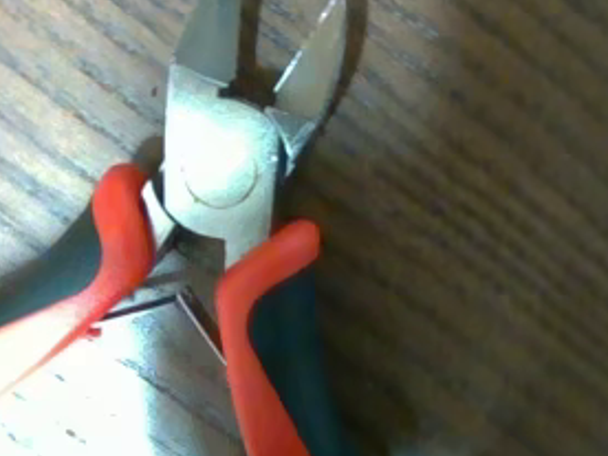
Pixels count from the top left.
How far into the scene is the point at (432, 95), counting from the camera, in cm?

8.4 cm.

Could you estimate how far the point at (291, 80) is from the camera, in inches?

3.2 in.

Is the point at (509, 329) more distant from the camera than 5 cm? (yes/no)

Yes.

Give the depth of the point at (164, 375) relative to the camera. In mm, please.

93 mm.

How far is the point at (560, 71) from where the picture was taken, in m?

0.081 m.

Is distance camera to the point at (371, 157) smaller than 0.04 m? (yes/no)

No.

